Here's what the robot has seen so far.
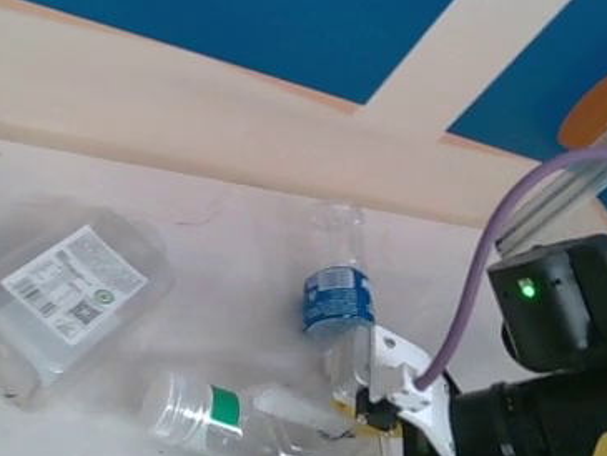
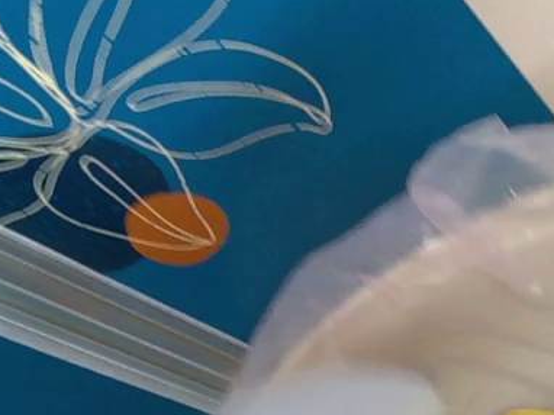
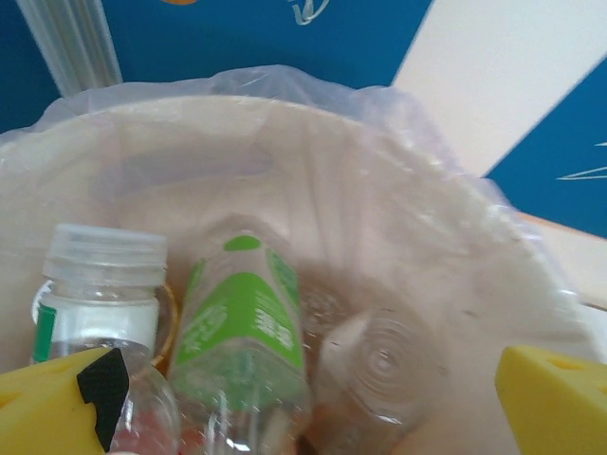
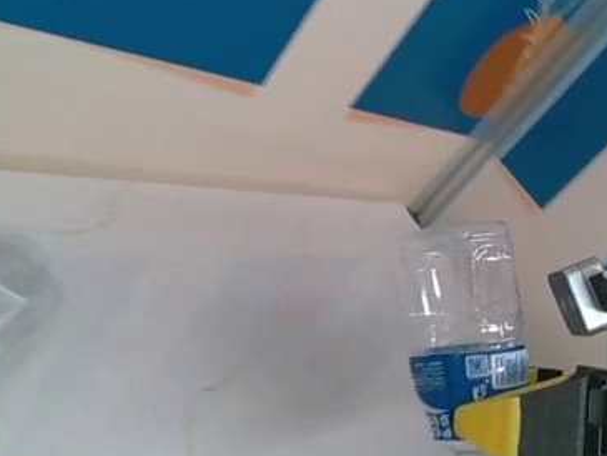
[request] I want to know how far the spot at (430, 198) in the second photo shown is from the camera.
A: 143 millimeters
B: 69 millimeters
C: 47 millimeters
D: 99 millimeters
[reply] A: 143 millimeters
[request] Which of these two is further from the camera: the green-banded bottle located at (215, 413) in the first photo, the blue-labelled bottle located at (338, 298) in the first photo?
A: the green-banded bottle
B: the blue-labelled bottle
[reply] B: the blue-labelled bottle
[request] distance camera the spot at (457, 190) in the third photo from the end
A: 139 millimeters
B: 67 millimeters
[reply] A: 139 millimeters
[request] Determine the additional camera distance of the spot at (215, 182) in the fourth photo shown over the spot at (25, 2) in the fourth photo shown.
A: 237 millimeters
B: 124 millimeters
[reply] A: 237 millimeters
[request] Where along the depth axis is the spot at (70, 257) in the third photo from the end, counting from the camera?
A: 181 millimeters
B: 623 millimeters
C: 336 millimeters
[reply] C: 336 millimeters
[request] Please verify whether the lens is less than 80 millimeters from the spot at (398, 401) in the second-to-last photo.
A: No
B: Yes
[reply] A: No
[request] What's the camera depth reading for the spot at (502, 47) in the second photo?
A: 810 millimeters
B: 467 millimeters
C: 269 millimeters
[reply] C: 269 millimeters
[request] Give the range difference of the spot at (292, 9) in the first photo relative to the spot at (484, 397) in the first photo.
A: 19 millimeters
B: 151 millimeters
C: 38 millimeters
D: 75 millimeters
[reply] B: 151 millimeters
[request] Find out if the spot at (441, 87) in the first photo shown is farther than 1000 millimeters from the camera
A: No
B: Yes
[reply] A: No
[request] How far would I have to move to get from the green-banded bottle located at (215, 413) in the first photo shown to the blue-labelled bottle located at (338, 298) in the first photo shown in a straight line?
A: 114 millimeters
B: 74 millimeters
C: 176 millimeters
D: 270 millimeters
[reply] C: 176 millimeters
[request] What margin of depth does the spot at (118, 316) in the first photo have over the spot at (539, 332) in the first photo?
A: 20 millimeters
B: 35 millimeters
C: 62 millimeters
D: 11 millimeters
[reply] C: 62 millimeters
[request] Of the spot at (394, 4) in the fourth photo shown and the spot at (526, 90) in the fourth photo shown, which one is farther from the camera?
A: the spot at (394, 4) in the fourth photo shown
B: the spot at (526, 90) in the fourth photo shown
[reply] B: the spot at (526, 90) in the fourth photo shown
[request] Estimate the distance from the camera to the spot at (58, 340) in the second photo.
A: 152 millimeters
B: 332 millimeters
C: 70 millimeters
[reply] B: 332 millimeters
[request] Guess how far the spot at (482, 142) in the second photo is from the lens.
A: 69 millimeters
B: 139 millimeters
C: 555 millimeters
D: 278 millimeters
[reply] B: 139 millimeters
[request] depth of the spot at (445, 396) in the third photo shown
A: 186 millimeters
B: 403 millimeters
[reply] A: 186 millimeters
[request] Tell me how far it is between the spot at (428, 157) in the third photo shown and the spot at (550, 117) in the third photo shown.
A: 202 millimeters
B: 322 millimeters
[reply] A: 202 millimeters
